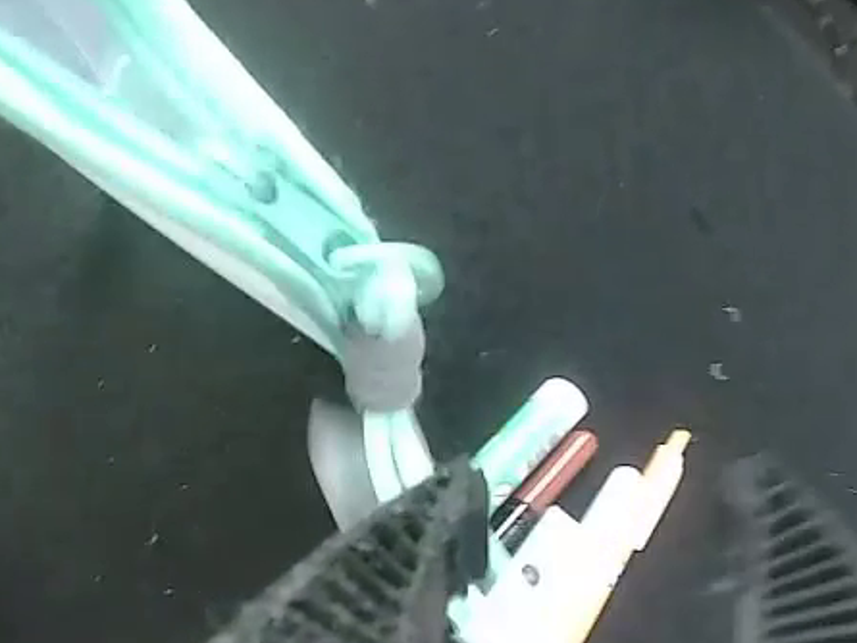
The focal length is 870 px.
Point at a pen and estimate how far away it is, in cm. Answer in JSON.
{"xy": [519, 514], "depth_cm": 33.4}
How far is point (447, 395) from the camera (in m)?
0.342
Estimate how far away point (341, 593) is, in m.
0.096
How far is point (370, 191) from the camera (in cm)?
36.0
